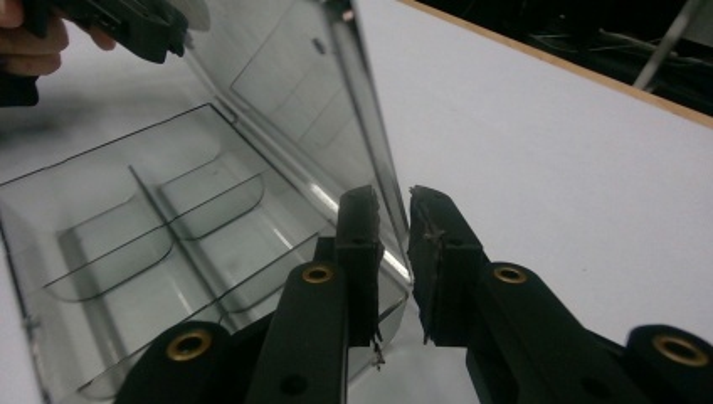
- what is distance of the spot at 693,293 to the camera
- 200 millimetres
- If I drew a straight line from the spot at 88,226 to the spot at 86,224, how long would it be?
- 2 millimetres
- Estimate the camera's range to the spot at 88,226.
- 228 millimetres
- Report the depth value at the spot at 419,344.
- 181 millimetres
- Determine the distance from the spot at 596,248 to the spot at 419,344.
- 127 millimetres
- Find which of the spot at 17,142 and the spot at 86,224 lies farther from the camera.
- The spot at 17,142
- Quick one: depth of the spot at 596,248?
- 219 millimetres
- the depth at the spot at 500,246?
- 220 millimetres
